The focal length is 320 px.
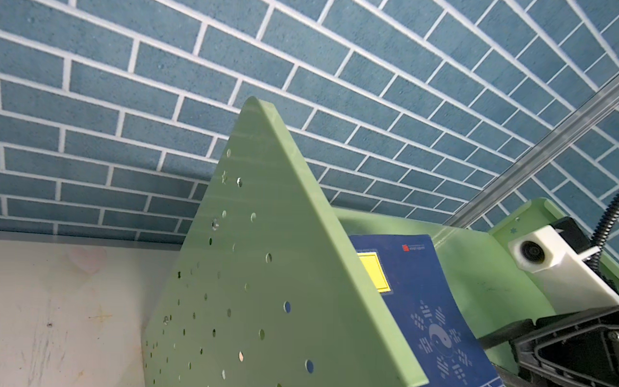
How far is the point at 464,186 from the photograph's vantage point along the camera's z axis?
2.718ft

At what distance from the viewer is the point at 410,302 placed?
0.257 metres

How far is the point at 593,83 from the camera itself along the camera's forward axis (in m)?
0.732

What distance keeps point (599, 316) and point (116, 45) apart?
1.520 ft

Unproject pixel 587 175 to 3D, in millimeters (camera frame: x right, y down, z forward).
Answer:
(535, -23, 768)

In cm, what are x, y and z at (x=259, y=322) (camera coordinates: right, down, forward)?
(-3.1, 7.3, 18.5)

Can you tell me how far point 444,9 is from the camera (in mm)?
479

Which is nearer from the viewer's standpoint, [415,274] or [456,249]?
[415,274]

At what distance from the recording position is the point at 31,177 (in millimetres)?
371

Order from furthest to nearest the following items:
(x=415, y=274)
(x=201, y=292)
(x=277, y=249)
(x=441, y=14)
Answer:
(x=441, y=14), (x=415, y=274), (x=201, y=292), (x=277, y=249)

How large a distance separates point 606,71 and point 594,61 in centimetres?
5.6

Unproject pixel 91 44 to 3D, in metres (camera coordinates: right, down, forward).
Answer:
(-0.225, -0.144, 0.318)

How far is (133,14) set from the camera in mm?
321

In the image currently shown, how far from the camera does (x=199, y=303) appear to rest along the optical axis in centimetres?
25.3

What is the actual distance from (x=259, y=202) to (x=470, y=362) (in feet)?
0.650

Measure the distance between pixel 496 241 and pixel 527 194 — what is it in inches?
13.01

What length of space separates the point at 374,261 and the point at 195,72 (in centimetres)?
28.9

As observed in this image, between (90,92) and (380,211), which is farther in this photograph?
(380,211)

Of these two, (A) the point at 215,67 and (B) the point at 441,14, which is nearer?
(A) the point at 215,67

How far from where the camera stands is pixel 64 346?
13.18 inches

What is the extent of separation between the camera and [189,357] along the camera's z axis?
0.845ft

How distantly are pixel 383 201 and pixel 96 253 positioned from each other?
56.8cm

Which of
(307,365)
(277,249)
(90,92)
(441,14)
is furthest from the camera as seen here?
(441,14)
